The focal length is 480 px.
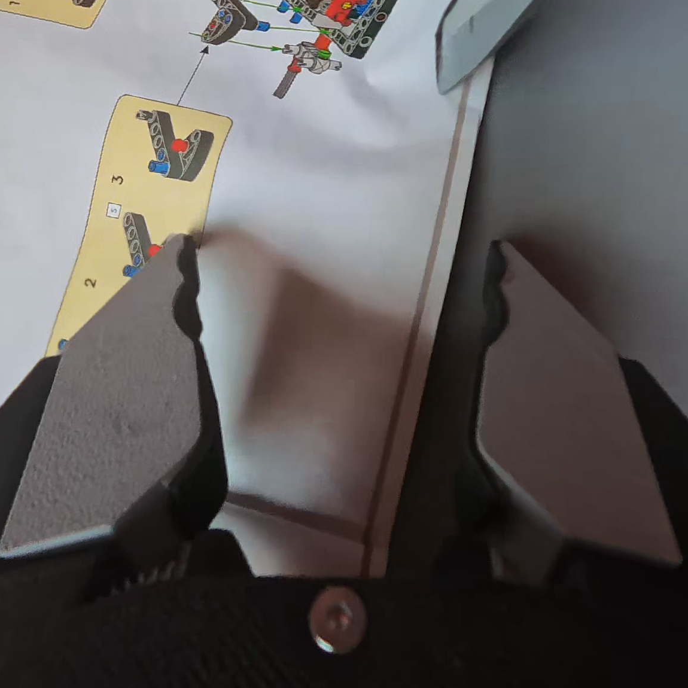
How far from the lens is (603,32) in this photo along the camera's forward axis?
0.485ft

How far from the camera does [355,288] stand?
5.84 inches

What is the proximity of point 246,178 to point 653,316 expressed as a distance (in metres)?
0.13

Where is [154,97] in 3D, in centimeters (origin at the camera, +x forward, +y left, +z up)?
(15.7, 6.6, 8.7)

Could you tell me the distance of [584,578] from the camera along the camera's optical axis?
0.202 ft

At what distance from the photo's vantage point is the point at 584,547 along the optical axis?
6.4 centimetres

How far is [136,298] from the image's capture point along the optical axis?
0.10 m

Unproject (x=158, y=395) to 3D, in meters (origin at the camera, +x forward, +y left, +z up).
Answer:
(0.083, 0.031, -0.007)

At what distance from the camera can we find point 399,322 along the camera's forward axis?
0.481 ft

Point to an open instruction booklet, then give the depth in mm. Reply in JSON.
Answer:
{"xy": [328, 174], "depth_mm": 151}

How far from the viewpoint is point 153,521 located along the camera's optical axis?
0.223 ft

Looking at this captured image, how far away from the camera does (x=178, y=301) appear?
0.333 feet
